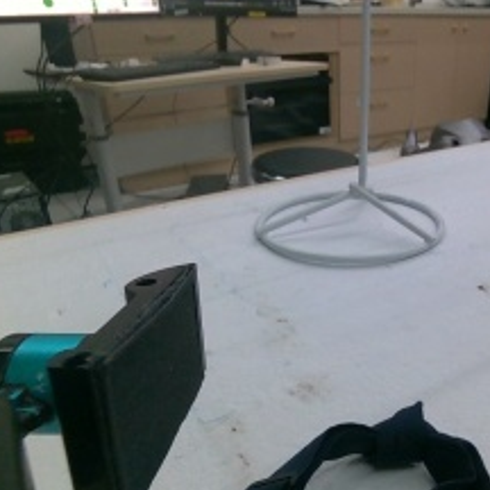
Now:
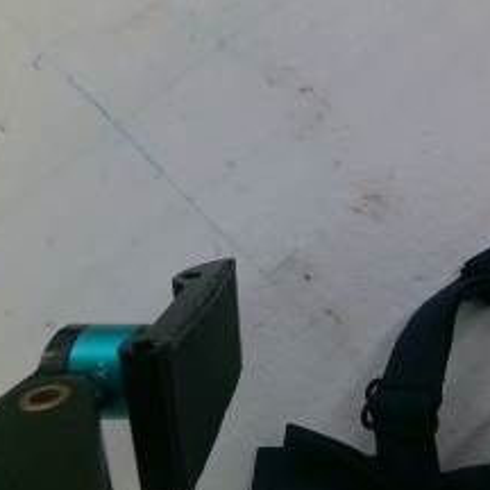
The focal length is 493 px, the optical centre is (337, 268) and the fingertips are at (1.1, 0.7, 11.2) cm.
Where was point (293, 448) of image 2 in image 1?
out of view
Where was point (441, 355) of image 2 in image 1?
[309, 462]
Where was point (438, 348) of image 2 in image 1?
[309, 458]
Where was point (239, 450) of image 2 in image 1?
out of view
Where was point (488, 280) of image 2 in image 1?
[370, 429]
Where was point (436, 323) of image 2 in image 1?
[315, 445]
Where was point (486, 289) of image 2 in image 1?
[368, 437]
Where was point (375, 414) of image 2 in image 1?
out of view
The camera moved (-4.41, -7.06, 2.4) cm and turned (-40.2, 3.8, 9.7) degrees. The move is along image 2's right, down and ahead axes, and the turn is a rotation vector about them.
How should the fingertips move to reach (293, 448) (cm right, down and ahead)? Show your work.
In image 1: out of view, so can't triangulate
Depth by eye ~ 13.2 cm
Right of the camera = (x - centre x) * depth / focal length = (293 - 337) * 13.2 / 493 = -1.2 cm
Down from the camera = (y - centre y) * depth / focal length = (448 - 268) * 13.2 / 493 = 4.8 cm
From the fingertips = (right, down, depth) - fingertips = (-1.2, 4.8, 13.2) - (1.1, 0.7, 11.2) = (-2.3, 4.1, 2.0) cm
Between the fingers? no
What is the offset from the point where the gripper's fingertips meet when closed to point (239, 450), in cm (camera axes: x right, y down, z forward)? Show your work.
In image 1: out of view, so can't triangulate
Depth by eye ~ 14.4 cm
Right of the camera = (x - centre x) * depth / focal length = (239 - 337) * 14.4 / 493 = -2.9 cm
Down from the camera = (y - centre y) * depth / focal length = (450 - 268) * 14.4 / 493 = 5.3 cm
From the fingertips = (right, down, depth) - fingertips = (-2.9, 5.3, 14.4) - (1.1, 0.7, 11.2) = (-4.0, 4.6, 3.2) cm
Between the fingers? no
